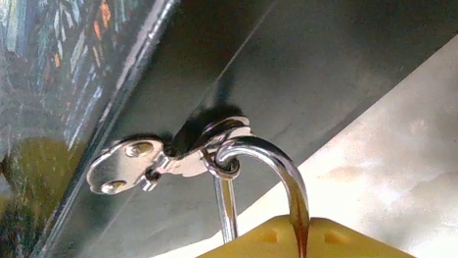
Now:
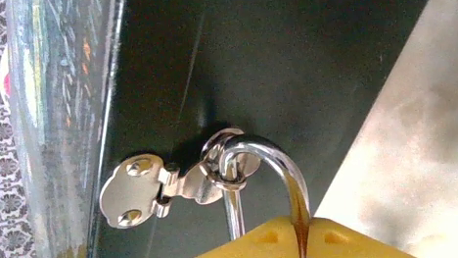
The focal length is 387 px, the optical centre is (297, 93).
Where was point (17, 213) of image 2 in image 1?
out of view
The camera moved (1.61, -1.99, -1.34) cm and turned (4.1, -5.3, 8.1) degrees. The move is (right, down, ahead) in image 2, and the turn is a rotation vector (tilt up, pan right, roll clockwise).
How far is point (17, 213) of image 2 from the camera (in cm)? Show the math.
In image 1: out of view, so can't triangulate
Depth: about 62.8 cm
